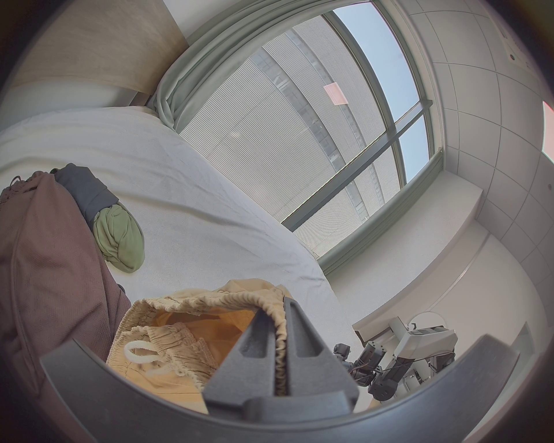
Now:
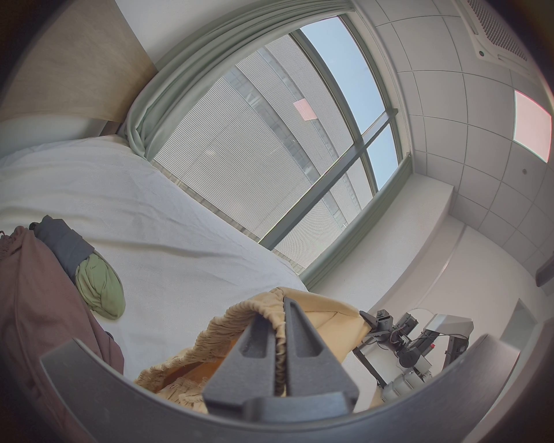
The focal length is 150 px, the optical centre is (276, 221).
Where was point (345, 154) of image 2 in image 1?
[374, 143]
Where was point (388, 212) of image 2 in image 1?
[414, 207]
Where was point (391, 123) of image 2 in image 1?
[425, 114]
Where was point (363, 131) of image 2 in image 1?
[396, 119]
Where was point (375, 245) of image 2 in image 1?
[398, 240]
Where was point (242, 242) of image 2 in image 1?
[265, 219]
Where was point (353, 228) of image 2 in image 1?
[378, 219]
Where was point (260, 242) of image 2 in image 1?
[281, 223]
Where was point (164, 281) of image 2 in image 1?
[188, 241]
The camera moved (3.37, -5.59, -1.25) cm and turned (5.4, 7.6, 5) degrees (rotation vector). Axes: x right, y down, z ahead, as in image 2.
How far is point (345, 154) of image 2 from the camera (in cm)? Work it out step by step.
Same point in image 1: (374, 143)
Lens distortion: too large to triangulate
Depth by eye: about 154.8 cm
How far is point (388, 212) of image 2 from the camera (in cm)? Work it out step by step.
Same point in image 1: (414, 207)
Lens distortion: too large to triangulate
Depth by eye: about 199.4 cm
